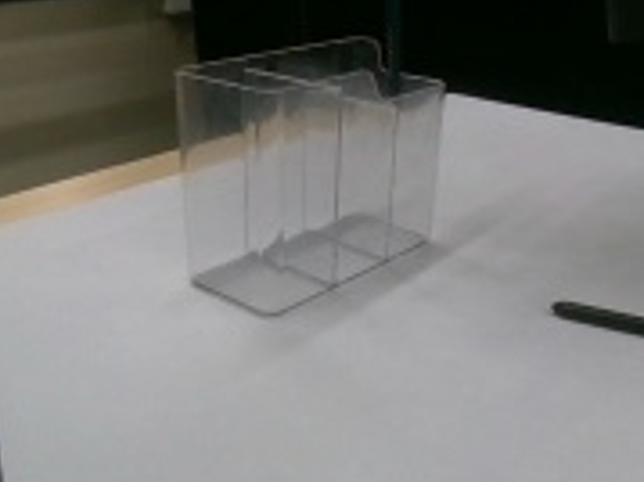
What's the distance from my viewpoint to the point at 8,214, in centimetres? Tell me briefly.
Measured from the camera, the point at 8,214 is 51.2 cm away.
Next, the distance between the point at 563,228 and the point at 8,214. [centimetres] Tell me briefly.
Going straight from the point at 563,228 to the point at 8,214 covers 34.9 cm.
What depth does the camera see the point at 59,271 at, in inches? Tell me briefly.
Looking through the camera, the point at 59,271 is about 15.2 in away.
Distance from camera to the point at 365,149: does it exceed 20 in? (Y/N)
N.
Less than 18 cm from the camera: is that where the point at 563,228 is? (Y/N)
N.
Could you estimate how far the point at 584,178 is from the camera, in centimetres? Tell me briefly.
From the viewpoint of this photo, the point at 584,178 is 53.2 cm away.
